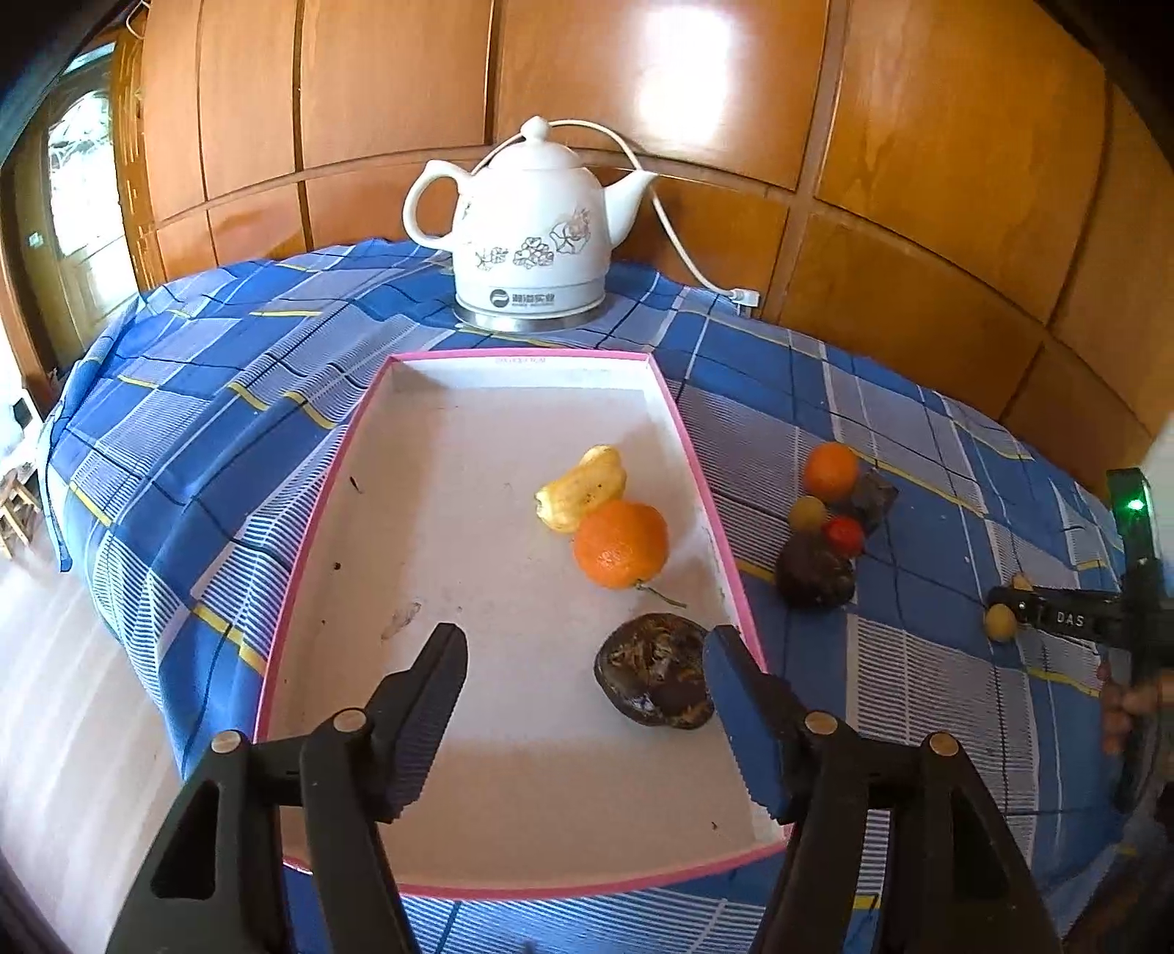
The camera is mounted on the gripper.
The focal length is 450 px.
Hey, how would you shift the orange near x=621, y=541 so it ends up where the pink-rimmed white tray near x=548, y=796 is? Use the camera's left/right, up/down and forward/back.
1.1 inches to the left, 3.6 inches down, 1.6 inches back
Tell me whether the white kettle has to head closer to the camera or farther from the camera to reach the pink-rimmed white tray near x=548, y=796.
closer
From what you can see, is the orange near x=621, y=541 too wide to fit between fingers opened to 4 inches? Reply YES or NO.
NO
